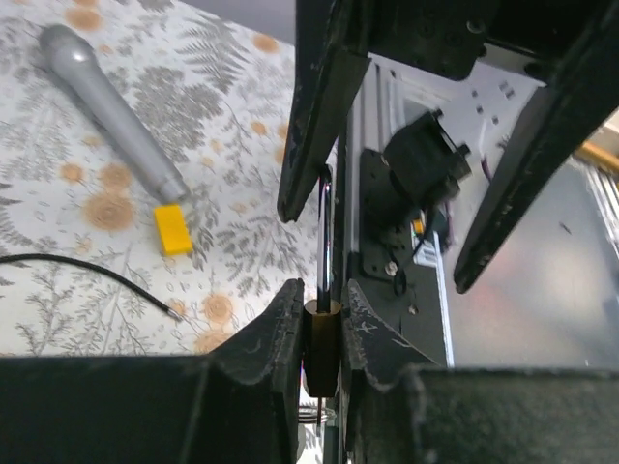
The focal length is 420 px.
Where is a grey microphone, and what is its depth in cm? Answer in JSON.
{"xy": [67, 50], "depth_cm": 42.5}
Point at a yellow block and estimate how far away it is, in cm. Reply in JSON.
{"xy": [172, 229], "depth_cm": 40.5}
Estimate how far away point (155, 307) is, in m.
0.38
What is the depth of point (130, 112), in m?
0.43
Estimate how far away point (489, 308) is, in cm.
53.4
